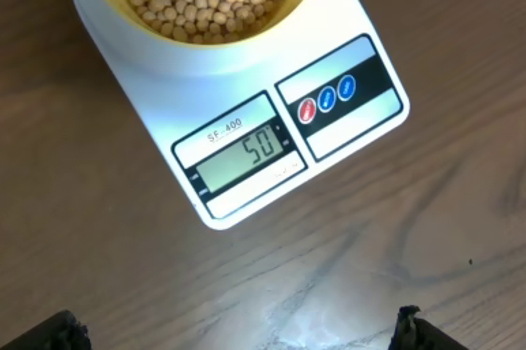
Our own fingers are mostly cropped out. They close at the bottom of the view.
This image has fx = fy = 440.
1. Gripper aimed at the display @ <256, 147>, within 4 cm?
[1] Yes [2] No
[1]
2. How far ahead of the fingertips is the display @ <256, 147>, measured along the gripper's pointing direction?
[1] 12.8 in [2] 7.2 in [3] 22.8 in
[2]
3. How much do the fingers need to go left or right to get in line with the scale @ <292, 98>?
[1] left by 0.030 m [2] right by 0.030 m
[2]
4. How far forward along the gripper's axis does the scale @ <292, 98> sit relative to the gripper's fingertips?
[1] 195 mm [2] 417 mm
[1]
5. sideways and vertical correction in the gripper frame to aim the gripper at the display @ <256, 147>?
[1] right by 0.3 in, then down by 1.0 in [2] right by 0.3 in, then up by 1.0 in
[1]
